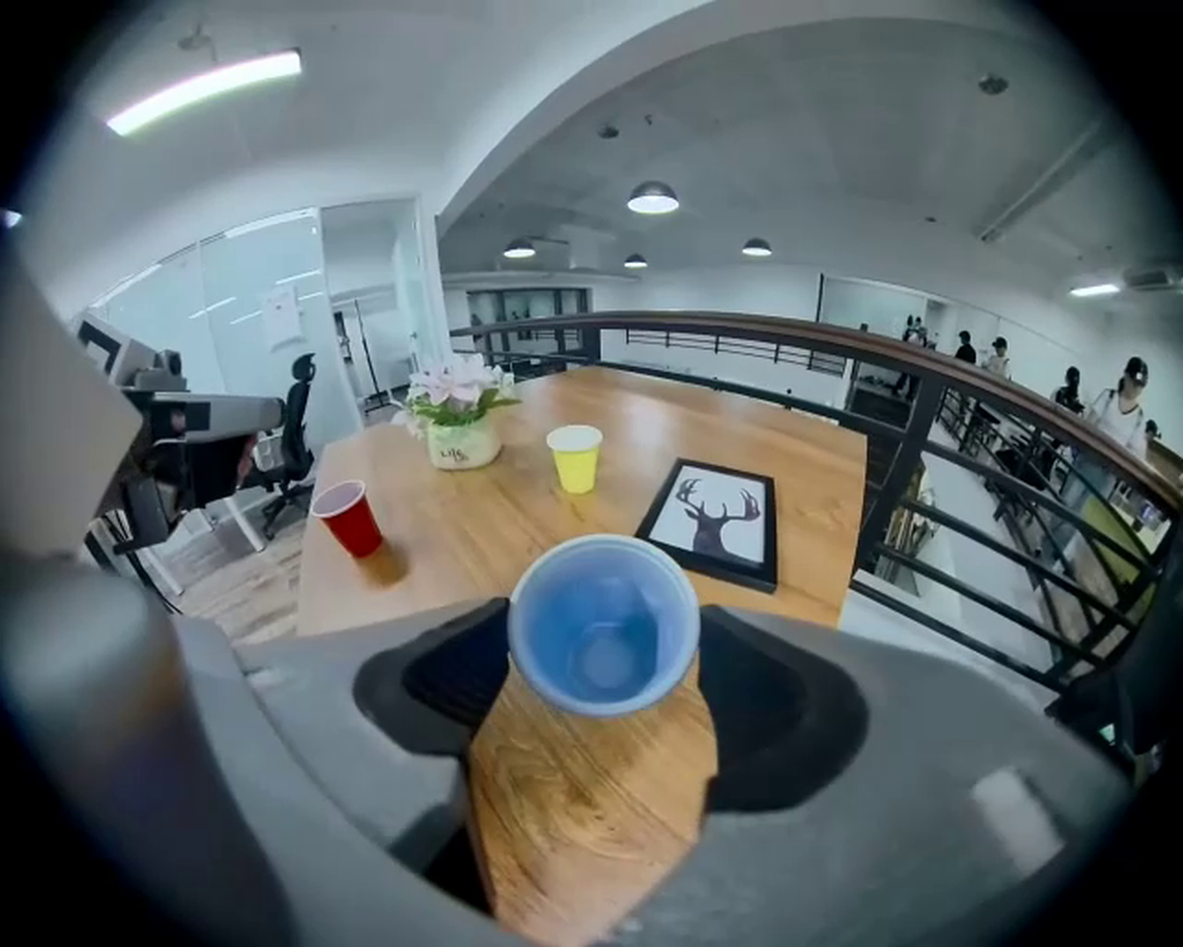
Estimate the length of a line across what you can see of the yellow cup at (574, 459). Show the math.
Physical span ≈ 9.3 cm
Opposite edges: (574, 426), (574, 492)
Span in pixels = 492 − 426 = 66 px
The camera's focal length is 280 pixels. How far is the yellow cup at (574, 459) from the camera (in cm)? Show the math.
Distance from the camera = focal length × physical span ÷ span in pixels = 280 × 9.3 ÷ 66 = 39.5 cm
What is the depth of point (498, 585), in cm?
26.0
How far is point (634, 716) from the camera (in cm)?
15.8
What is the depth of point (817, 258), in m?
3.33
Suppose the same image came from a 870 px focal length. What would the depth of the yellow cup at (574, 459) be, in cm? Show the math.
Distance from the camera = focal length × physical span ÷ span in pixels = 870 × 9.3 ÷ 66 = 122.6 cm
